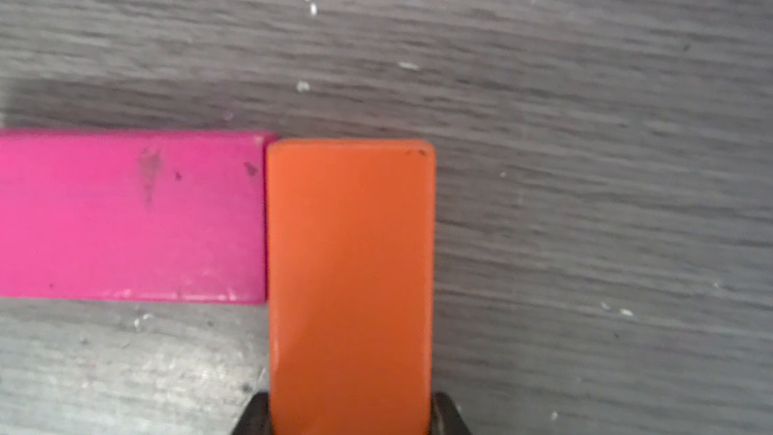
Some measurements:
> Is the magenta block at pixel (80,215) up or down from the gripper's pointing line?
up
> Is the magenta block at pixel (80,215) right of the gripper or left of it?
left
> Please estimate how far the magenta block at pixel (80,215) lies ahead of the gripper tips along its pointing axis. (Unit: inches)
roughly 0.2 in
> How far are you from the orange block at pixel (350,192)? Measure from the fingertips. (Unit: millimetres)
roughly 48 mm
